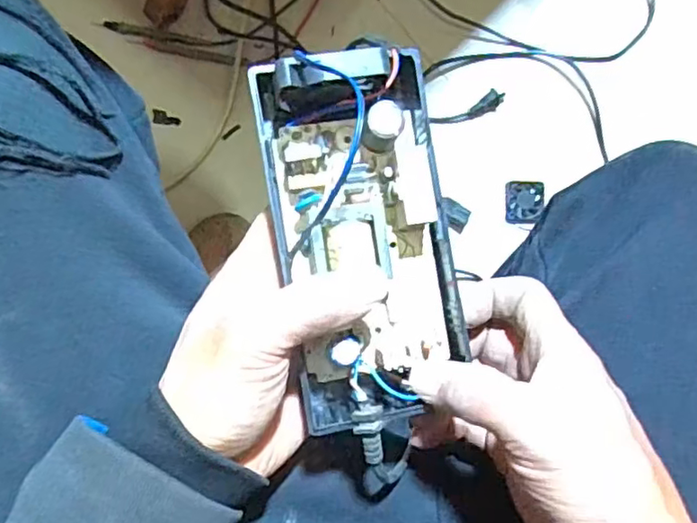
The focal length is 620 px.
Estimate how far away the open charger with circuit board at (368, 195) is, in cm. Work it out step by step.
Edge pixels: (289, 57), (351, 430)
Physical span: about 17.8 cm
Apparent span = sqrt((351 - 289)^2 + (430 - 57)^2) = 378 px
Depth = focal length * physical span / apparent span = 620 * 17.8 / 378 = 29.2 cm
